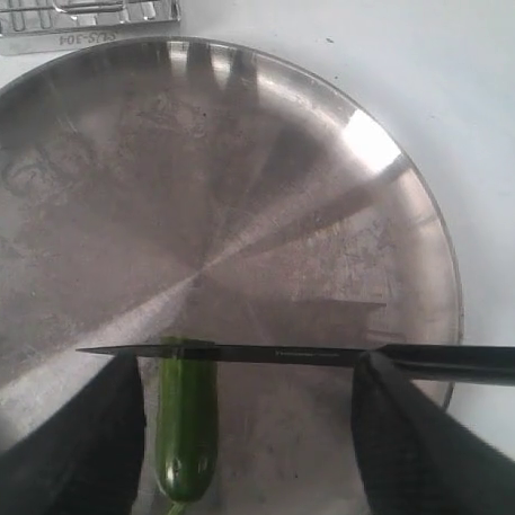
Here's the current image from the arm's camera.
Q: What's the hand-relative offset to the plate at (18, 158) (inches)?
A: 4.5 in to the left; 0.6 in up; 7.0 in forward
Q: By how much should the gripper move forward to bring its tips level with the vegetable at (187, 433) (inches)?
A: approximately 3.3 in
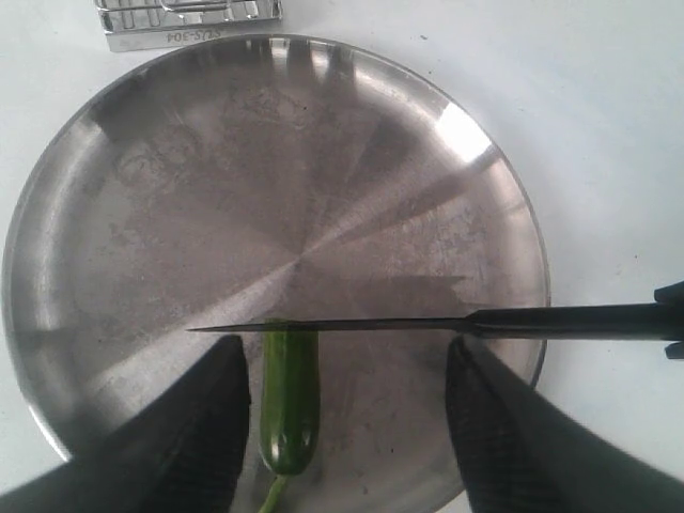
Q: What's the hand-relative offset to the steel plate at (267, 160) (inches)?
A: 1.7 in to the left; 0.2 in up; 7.4 in forward
Q: By how much should the gripper move forward to bring its tips level with the green vegetable at (290, 407) (inches)?
A: approximately 3.3 in
